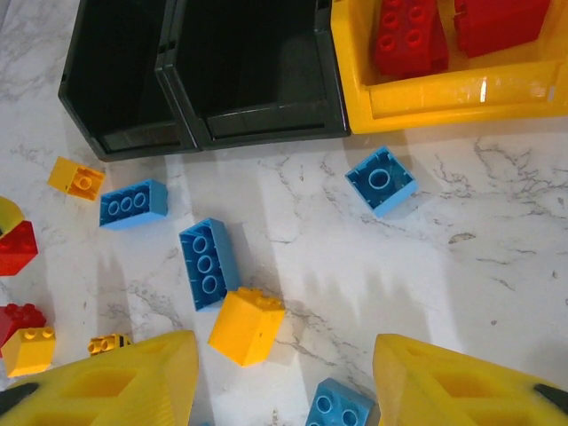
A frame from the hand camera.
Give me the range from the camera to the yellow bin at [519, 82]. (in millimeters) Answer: 177
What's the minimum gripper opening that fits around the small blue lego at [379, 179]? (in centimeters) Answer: 3.1
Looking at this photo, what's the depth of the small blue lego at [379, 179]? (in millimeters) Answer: 221
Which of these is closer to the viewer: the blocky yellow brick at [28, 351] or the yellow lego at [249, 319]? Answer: yellow lego
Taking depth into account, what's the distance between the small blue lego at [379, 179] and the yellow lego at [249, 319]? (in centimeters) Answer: 12.2
